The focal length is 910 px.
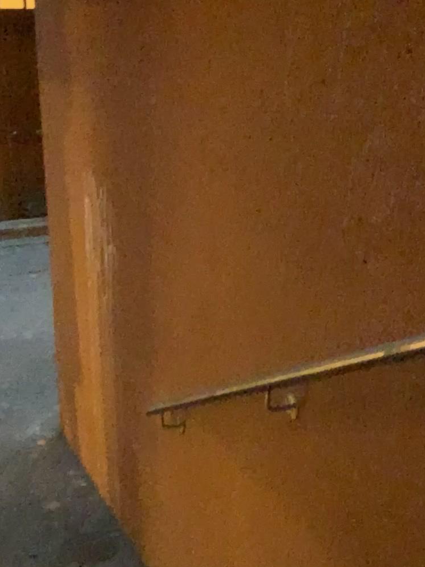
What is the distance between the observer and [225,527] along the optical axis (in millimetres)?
2921

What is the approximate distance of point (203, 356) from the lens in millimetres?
2971

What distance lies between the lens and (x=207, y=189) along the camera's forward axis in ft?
9.21

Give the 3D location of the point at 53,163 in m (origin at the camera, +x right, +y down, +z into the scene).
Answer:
(-0.80, -0.60, 4.60)

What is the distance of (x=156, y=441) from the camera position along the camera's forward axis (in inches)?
138

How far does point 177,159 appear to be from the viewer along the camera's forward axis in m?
3.03

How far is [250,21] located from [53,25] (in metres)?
2.27

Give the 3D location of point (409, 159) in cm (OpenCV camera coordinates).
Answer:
(38, -24, 182)

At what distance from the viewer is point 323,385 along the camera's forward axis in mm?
2268

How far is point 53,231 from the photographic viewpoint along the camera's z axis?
4698 mm

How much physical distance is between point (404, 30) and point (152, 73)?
4.99 ft

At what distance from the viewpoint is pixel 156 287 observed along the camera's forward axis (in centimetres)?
335

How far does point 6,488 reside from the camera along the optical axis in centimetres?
466

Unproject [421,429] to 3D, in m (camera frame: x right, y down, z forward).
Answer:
(0.43, 0.30, 1.85)

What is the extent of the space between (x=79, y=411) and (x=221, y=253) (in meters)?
2.31
